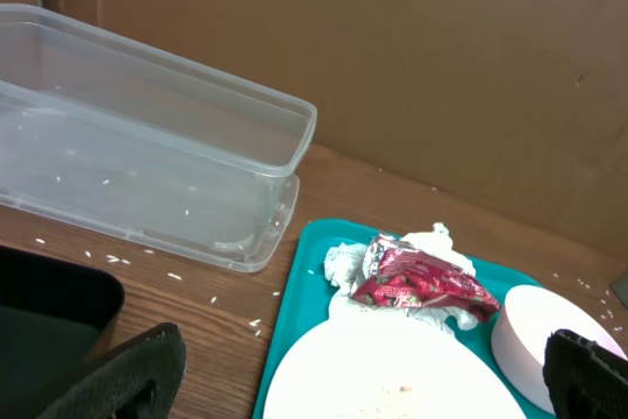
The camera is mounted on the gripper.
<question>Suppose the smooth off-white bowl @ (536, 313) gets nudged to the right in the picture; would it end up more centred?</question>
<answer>no</answer>
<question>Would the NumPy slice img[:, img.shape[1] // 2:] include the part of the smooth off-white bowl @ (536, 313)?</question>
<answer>yes</answer>
